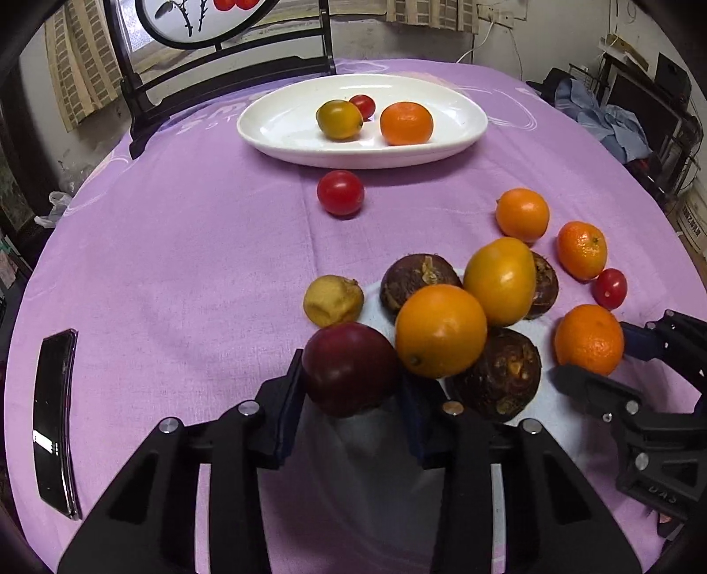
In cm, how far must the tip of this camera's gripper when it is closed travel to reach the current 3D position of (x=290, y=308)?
4.2

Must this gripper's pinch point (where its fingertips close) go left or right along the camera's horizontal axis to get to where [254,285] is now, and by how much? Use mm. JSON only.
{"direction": "left", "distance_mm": 55}

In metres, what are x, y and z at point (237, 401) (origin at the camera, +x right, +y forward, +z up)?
(-0.055, 0.117, -0.054)

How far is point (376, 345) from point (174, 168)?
0.974 feet

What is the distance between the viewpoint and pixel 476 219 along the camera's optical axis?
0.172m

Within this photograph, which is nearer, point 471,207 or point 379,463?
point 379,463

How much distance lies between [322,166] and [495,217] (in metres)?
0.133

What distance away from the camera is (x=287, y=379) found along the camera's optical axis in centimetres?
9.4

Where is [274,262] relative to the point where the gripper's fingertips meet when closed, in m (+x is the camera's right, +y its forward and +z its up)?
(-0.045, 0.028, 0.052)

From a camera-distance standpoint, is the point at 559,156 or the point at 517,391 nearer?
the point at 517,391

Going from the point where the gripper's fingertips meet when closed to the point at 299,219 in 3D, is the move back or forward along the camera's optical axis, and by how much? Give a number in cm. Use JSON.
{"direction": "forward", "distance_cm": 4.6}

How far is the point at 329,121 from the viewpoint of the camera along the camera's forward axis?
0.665 feet

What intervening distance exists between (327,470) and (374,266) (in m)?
0.109

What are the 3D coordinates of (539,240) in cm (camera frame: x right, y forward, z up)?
(13.9, 16.1, 3.7)

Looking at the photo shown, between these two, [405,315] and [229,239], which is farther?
[229,239]

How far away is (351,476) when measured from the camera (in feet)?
0.319

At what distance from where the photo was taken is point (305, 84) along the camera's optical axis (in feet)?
0.926

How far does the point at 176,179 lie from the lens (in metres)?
0.224

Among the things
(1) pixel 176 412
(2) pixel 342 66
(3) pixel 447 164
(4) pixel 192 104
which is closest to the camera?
(1) pixel 176 412

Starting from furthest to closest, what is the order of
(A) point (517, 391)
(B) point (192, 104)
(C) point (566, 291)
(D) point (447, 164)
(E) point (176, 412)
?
(B) point (192, 104) > (D) point (447, 164) > (C) point (566, 291) > (E) point (176, 412) > (A) point (517, 391)

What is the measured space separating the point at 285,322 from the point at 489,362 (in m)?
0.100

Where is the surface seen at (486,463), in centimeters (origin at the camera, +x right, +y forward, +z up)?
(3.5, 5.2, -4.4)

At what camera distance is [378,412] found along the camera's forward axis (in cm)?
11.2

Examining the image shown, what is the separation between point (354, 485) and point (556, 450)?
0.269 ft

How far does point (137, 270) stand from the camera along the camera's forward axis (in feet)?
0.532

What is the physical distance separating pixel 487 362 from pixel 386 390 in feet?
0.142

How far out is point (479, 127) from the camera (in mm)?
193
